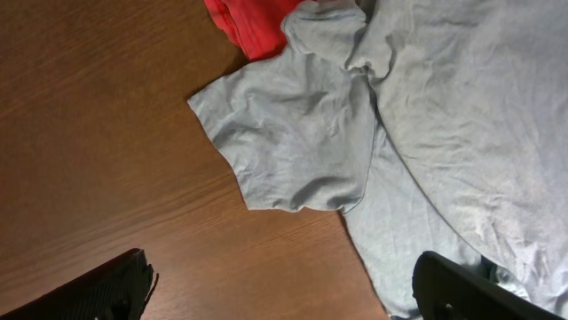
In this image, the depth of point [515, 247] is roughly 13.6 in.
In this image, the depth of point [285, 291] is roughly 14.4 in.
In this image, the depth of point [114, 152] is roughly 12.2 in.
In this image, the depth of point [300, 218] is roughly 13.3 in.
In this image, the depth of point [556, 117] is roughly 12.0 in.
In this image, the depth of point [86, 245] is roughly 13.4 in.
